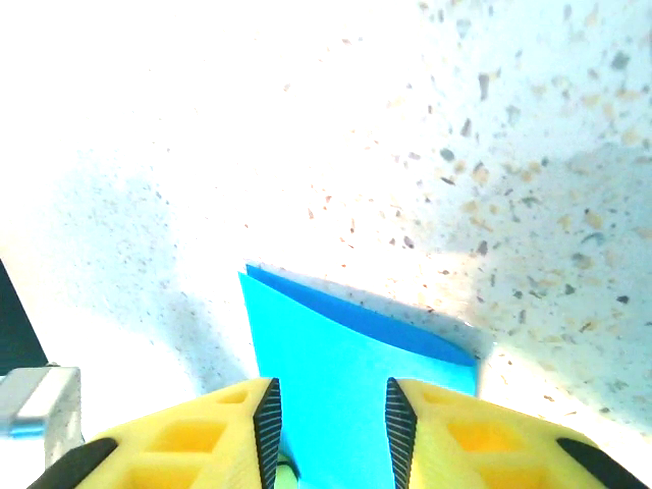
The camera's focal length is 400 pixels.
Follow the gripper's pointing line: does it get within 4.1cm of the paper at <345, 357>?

yes

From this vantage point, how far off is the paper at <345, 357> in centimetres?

That's 13.3cm.

